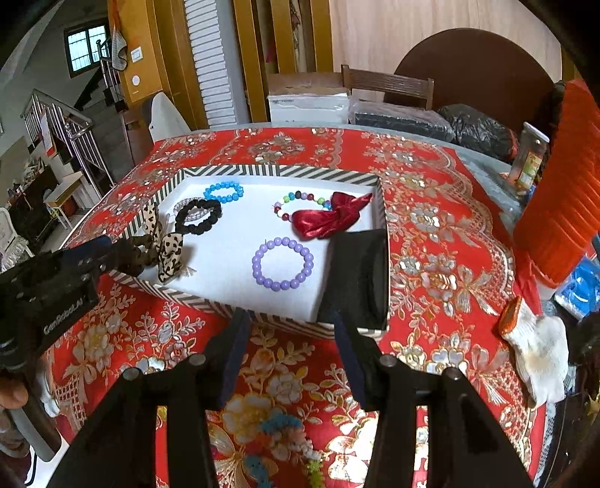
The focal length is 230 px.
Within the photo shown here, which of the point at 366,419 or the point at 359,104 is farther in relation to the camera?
the point at 359,104

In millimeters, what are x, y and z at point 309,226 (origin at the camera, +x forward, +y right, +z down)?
(255, 22, -34)

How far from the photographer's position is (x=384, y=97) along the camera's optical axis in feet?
2.88

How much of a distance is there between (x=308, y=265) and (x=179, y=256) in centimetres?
13.6

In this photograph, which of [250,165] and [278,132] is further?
[278,132]

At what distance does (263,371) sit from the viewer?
0.18 meters

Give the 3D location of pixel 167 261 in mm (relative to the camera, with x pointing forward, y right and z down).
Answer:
(240, -141, 5)

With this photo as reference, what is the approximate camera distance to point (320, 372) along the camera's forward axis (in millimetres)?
173

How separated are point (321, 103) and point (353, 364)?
0.72 m

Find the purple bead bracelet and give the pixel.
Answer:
(281,263)

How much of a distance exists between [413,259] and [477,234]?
0.460 ft

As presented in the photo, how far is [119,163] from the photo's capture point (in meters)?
1.86

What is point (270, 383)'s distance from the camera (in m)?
0.17

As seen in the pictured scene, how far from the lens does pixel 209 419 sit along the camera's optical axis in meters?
0.15

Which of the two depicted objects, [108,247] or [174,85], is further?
[174,85]

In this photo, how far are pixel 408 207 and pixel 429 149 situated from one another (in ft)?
0.94

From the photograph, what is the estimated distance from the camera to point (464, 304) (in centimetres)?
19.3

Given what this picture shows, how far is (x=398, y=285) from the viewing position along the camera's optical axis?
0.723ft

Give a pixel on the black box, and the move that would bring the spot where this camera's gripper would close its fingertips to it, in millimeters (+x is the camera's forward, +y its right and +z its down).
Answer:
(356,278), offset (56, 55, -19)
